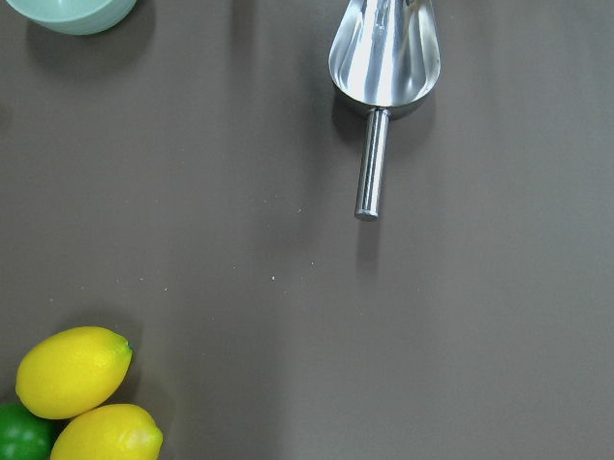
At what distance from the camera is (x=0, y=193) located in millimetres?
430

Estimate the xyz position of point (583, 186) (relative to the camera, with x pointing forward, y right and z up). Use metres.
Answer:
(0.397, 0.246, 0.039)

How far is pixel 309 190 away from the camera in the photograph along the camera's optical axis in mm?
412

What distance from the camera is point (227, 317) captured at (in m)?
0.397

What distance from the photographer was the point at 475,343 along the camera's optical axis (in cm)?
38.1

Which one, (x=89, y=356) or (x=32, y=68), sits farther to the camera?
(x=32, y=68)

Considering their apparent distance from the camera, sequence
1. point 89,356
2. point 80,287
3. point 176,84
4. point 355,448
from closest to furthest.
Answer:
point 89,356 → point 355,448 → point 80,287 → point 176,84

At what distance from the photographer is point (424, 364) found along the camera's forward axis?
381 mm

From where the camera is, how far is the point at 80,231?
0.419 metres

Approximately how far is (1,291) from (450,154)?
433 millimetres

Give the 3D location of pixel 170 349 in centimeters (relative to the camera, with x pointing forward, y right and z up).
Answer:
(39.6, -12.0, -10.5)

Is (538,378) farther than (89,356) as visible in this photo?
Yes

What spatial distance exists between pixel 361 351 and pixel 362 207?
127 mm

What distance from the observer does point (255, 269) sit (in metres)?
0.403

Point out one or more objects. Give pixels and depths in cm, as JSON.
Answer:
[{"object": "yellow lemons", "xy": [74, 372], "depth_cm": 34.3}, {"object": "shiny metal scoop", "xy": [384, 55], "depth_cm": 41.2}]

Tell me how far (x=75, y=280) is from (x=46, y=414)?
0.117 m

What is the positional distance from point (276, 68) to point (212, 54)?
66 mm

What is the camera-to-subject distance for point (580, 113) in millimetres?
408
